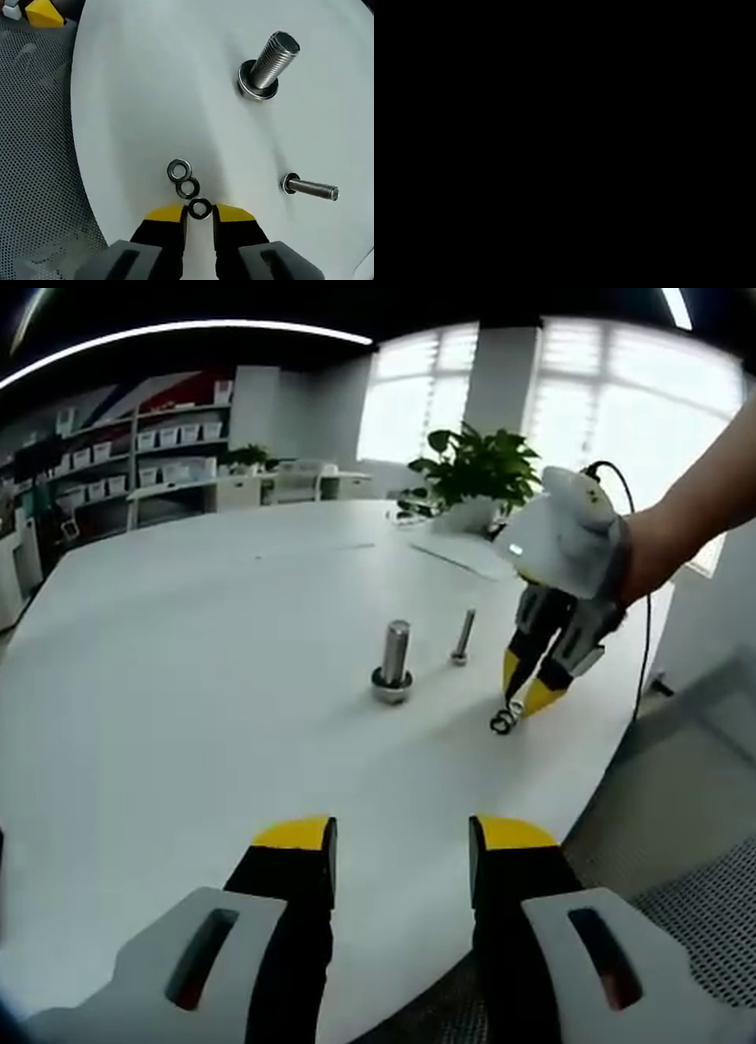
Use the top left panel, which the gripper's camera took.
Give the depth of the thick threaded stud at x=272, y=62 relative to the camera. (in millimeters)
82mm, roughly.
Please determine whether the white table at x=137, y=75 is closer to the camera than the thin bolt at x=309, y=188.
no
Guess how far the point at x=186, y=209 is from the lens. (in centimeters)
It's 10.5cm away.
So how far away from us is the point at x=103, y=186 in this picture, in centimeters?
Roughly 13.1cm from the viewpoint.
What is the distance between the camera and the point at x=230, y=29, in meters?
The depth is 0.141m.
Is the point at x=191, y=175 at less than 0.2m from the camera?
yes
